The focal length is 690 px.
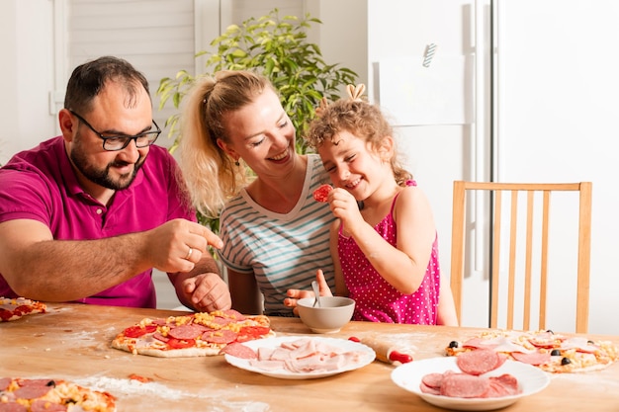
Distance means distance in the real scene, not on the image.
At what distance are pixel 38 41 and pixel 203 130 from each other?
113 inches

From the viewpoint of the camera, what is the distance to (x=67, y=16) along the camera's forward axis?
4.68 m

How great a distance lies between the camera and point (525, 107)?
312 cm

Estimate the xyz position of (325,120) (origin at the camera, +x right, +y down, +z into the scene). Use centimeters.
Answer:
(5, -26, 209)

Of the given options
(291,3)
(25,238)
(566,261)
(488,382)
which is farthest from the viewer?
(291,3)

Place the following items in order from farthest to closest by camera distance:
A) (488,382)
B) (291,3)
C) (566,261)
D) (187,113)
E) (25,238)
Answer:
(291,3) → (566,261) → (187,113) → (25,238) → (488,382)

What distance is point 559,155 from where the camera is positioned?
3.08 meters

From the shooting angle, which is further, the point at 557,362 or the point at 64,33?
the point at 64,33

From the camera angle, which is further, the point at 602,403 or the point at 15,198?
the point at 15,198

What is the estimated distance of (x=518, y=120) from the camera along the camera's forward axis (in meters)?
3.13

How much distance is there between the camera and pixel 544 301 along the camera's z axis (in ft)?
6.98

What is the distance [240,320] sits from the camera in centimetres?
166

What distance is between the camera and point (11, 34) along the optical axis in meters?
4.49

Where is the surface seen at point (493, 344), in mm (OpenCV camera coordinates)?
(373, 280, 1400)

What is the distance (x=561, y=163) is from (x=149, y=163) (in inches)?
71.3

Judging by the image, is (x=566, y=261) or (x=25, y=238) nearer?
(x=25, y=238)

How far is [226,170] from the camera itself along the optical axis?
2.42m

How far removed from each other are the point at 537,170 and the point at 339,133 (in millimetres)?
1431

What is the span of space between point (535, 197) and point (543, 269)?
3.18ft

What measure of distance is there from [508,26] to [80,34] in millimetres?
2906

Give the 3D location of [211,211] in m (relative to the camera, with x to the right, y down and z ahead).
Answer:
(-0.34, 0.02, 2.37)

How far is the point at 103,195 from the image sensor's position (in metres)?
2.20

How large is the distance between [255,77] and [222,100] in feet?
0.44
